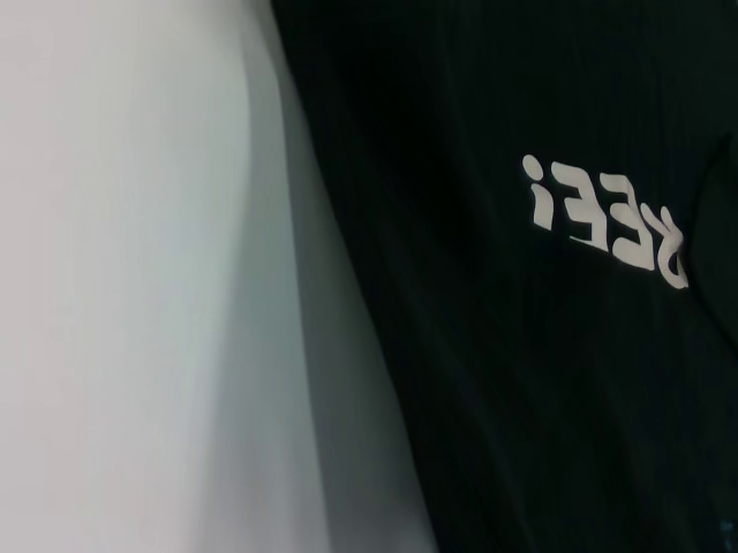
the surface at <474, 378> depth estimate:
0.255 m.
the surface at <295, 237> depth value:
0.237 m.
more distant: the surface at <700, 429> or the surface at <514, 523>:
The surface at <700, 429>.
the surface at <571, 266> z distance from camera:
0.326 m.
the surface at <569, 30> depth (from camera):
0.402 m.
distance camera to the surface at <439, 452>:
0.236 m.
